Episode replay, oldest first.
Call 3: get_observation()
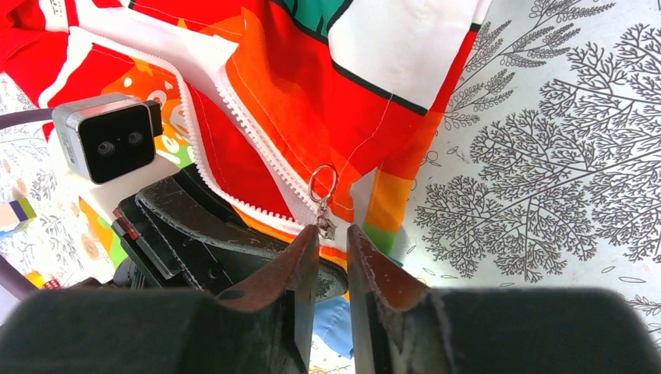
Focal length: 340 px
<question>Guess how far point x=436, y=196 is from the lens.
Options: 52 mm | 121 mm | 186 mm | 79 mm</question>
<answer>186 mm</answer>
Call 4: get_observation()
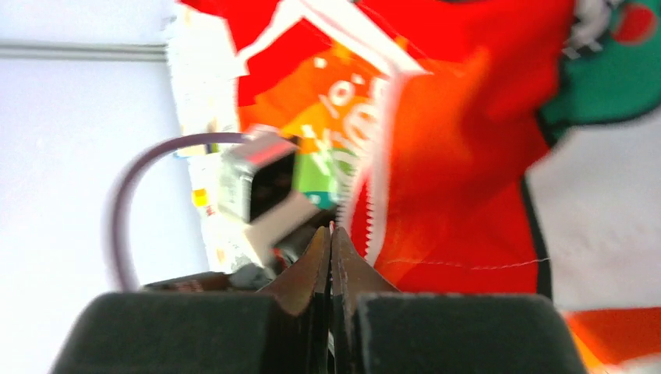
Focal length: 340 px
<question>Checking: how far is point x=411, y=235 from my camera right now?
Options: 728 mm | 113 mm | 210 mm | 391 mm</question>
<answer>210 mm</answer>
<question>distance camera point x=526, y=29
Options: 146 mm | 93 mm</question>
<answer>146 mm</answer>
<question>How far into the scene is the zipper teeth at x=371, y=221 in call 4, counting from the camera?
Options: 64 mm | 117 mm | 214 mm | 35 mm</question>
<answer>214 mm</answer>
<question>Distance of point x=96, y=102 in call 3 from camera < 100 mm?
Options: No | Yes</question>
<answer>No</answer>
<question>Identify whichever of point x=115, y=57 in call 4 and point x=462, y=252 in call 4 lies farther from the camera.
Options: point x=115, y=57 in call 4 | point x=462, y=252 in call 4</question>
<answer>point x=115, y=57 in call 4</answer>
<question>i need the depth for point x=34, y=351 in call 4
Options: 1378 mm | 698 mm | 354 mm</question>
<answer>698 mm</answer>
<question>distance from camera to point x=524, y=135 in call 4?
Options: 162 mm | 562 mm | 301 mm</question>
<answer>162 mm</answer>
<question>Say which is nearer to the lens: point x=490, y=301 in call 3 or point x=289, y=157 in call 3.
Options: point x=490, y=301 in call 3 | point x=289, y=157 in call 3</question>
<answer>point x=490, y=301 in call 3</answer>
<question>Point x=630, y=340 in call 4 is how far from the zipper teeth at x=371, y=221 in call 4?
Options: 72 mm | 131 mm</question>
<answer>131 mm</answer>
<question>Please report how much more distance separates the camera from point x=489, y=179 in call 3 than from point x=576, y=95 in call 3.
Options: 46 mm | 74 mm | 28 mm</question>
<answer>28 mm</answer>
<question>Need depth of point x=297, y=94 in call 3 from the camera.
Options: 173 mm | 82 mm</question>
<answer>173 mm</answer>
